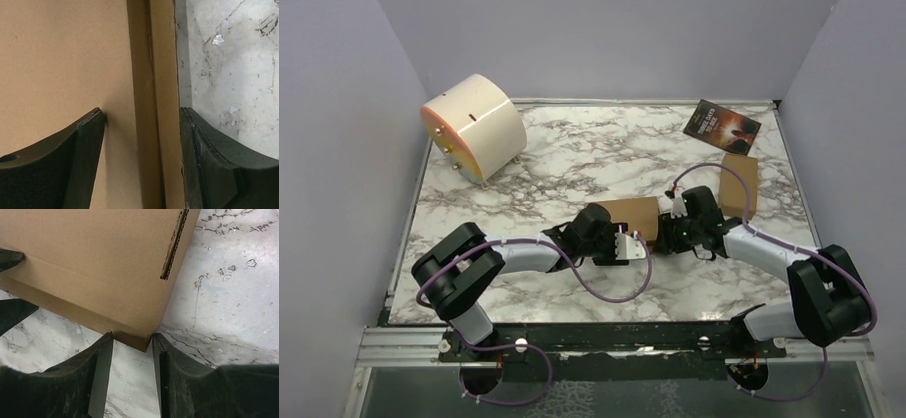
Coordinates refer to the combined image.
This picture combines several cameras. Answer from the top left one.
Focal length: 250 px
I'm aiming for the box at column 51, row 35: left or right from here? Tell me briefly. Left, as far as I can tell.
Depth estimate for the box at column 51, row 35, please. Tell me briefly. Estimated at 16.2cm.
